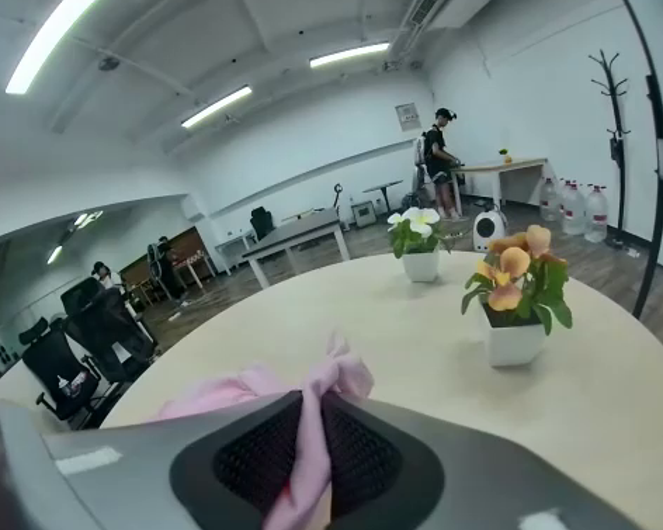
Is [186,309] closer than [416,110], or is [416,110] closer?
[186,309]

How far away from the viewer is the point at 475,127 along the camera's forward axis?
3.01 metres

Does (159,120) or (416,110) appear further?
(416,110)

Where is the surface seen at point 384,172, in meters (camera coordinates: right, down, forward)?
(1.122, -1.975, 4.356)

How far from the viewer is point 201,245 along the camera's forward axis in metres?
4.74

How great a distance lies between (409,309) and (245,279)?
388.3 centimetres

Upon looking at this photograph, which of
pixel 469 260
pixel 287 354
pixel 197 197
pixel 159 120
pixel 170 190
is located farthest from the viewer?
pixel 197 197

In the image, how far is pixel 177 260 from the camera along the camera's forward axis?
4.74 metres

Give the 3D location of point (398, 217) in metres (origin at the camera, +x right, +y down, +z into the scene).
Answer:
(0.131, -0.095, 0.410)

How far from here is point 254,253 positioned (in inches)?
61.68

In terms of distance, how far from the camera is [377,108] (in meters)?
3.87

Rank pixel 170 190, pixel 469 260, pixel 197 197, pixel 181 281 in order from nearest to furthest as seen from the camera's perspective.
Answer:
pixel 469 260, pixel 170 190, pixel 197 197, pixel 181 281

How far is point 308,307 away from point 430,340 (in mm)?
286

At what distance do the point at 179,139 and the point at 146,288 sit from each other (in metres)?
4.10

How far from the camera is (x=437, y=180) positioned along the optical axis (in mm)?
2870

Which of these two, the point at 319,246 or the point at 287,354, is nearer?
the point at 287,354

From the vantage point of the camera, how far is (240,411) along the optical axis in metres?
0.07

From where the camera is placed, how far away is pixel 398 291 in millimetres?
424

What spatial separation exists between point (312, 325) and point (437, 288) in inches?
9.99

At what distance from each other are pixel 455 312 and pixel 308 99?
16.117 ft

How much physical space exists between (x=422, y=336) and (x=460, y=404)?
0.388 feet

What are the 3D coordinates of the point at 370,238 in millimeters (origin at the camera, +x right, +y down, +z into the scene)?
(651, -455, 3580)

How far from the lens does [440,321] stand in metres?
0.31
